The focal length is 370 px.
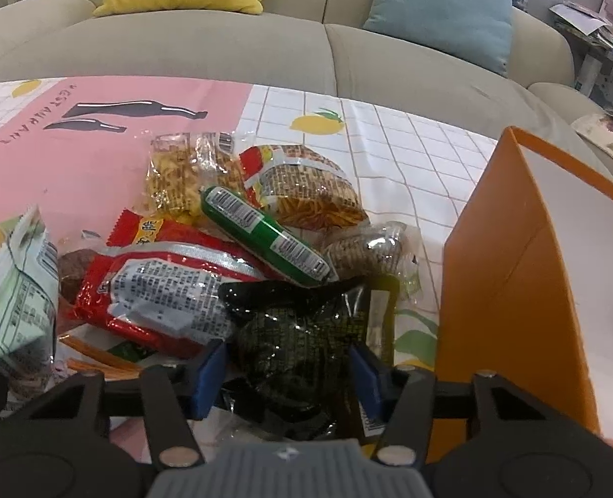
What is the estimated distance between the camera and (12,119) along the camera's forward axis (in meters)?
0.327

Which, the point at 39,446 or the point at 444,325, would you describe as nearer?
the point at 39,446

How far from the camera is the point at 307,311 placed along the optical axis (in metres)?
0.155

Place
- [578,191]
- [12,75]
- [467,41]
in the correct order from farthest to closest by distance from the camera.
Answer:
[467,41], [12,75], [578,191]

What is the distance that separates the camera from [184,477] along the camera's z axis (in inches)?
1.86

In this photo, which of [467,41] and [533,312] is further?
[467,41]

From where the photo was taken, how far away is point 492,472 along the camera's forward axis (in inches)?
1.88

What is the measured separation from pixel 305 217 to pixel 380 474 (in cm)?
20.3

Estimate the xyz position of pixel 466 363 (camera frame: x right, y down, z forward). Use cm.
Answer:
(7.9, 5.5, 16.4)

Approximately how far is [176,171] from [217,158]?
0.034 meters

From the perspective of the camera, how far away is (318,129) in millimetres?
399

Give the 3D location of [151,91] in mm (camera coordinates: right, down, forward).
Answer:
(-193, -202, 411)

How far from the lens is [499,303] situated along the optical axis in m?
0.154

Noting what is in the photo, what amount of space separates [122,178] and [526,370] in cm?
30.3

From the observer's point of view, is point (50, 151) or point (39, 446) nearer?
point (39, 446)

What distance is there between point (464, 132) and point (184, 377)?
53.4cm

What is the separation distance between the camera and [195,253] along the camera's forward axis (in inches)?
7.35

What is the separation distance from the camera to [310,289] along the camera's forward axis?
15.9 cm

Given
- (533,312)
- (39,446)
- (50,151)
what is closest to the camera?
(39,446)

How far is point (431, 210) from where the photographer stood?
0.325m

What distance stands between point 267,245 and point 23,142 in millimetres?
314

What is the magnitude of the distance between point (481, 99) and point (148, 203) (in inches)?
25.51

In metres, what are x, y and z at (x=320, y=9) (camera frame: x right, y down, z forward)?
(0.050, -0.738, 0.967)
